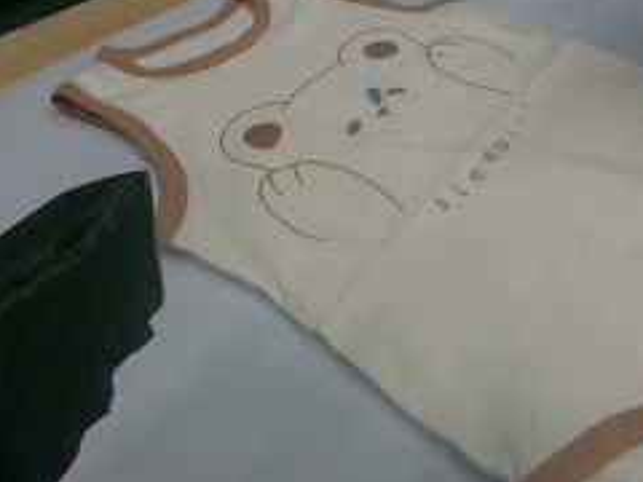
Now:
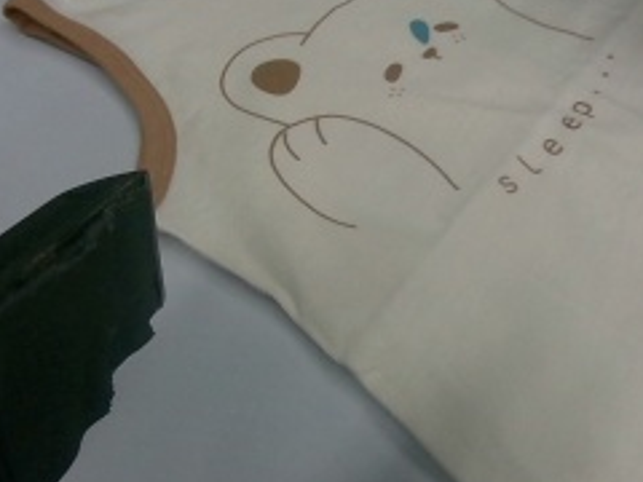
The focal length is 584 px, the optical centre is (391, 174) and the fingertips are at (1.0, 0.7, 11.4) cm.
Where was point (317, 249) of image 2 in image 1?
[297, 256]
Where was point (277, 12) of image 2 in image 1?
[262, 87]
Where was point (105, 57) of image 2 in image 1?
[131, 128]
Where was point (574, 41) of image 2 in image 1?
[496, 95]
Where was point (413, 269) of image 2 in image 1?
[368, 266]
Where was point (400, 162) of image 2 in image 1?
[359, 192]
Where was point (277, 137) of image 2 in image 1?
[264, 180]
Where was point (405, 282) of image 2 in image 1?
[363, 276]
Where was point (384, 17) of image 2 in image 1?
[346, 86]
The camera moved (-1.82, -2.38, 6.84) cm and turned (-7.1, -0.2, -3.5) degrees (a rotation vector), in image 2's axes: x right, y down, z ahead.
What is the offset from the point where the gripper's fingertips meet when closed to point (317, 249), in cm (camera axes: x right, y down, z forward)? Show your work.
Same point in image 1: (297, 256)
Lens distortion: small
With the camera's turn undone = (297, 256) rotated by (7.1, 0.2, 3.5) degrees = (297, 177)
Disparity in y = 177 - 249 = -72 px
Pixels from centre = 177 - 174 = 3 px
Depth = (focal length * move down - pixels from centre * move ahead) / disparity = (584 * (-2.38) - 3 * 6.84) / (-72) = (-1389.92 - 20.52) / (-72) = -1410.44 / (-72) = 19.6 cm
Right of the camera = (x - centre x) * depth / focal length = (317 - 391) * 19.6 / 584 = -2.5 cm
Down from the camera = (y - centre y) * depth / focal length = (249 - 174) * 19.6 / 584 = 2.5 cm
Offset = (right, down, depth) - fingertips = (-2.5, 2.5, 19.6) - (1.0, 0.7, 11.4) = (-3.5, 1.8, 8.2) cm
Is that point where the fingertips would close? no
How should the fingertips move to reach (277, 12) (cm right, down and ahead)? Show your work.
Same point in image 1: (262, 87)
Lens distortion: small
With the camera's turn undone = (262, 87) rotated by (7.1, 0.2, 3.5) degrees = (269, 3)
Disparity in y = 3 - 12 = -9 px, too small to triangulate
Depth: about 27.8 cm
Right of the camera = (x - centre x) * depth / focal length = (277 - 391) * 27.8 / 584 = -5.4 cm
Down from the camera = (y - centre y) * depth / focal length = (12 - 174) * 27.8 / 584 = -7.7 cm
Offset = (right, down, depth) - fingertips = (-5.4, -7.7, 27.8) - (1.0, 0.7, 11.4) = (-6.4, -8.4, 16.4) cm
Is that point where the fingertips would close? no
